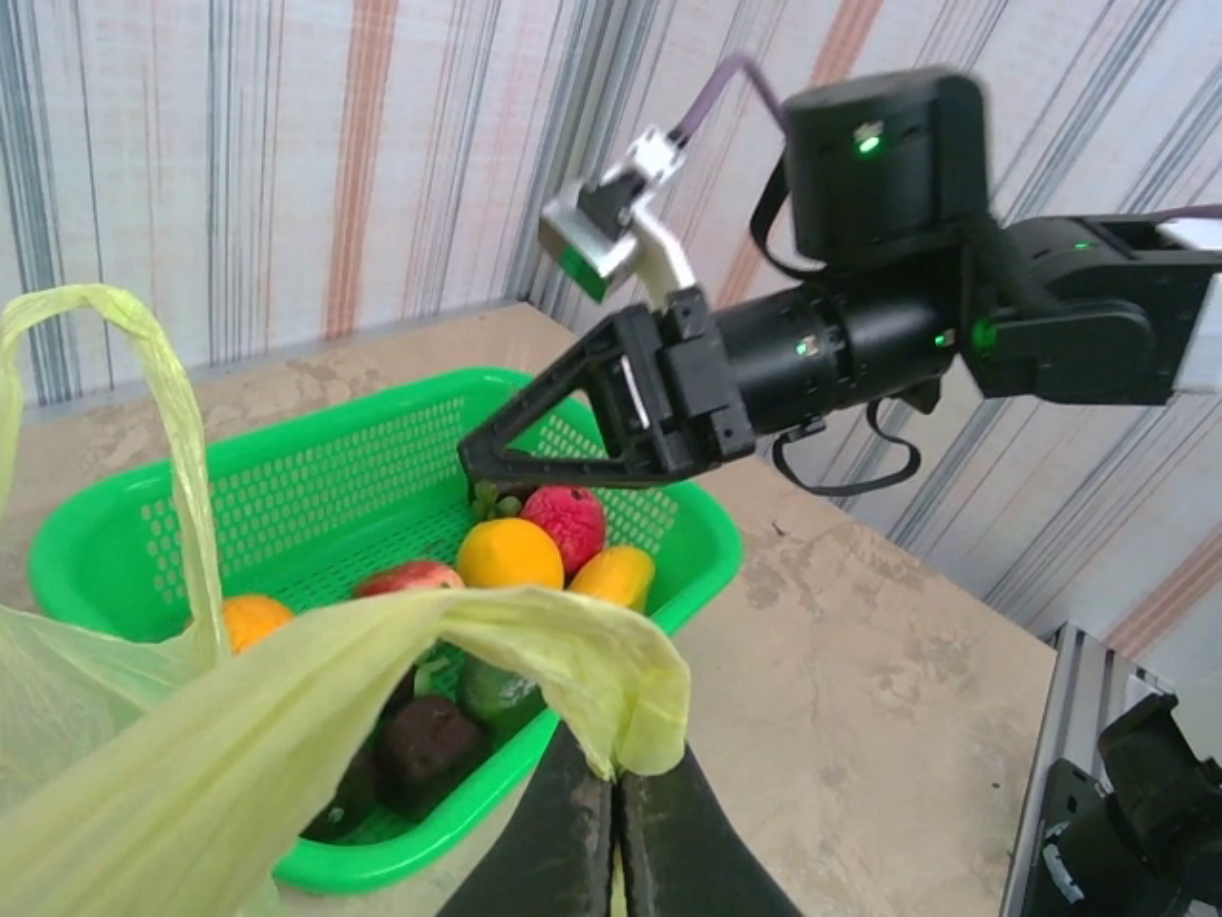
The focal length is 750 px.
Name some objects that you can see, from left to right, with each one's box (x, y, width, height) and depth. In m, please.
green plastic basket: [31, 369, 712, 525]; 0.496 m
orange fruit: [221, 594, 73, 59]; 0.386 m
red apple: [353, 560, 111, 38]; 0.464 m
orange fruit: [456, 518, 109, 72]; 0.494 m
green avocado: [458, 657, 88, 86]; 0.407 m
red fruit: [519, 485, 86, 94]; 0.543 m
yellow mango: [569, 546, 86, 67]; 0.524 m

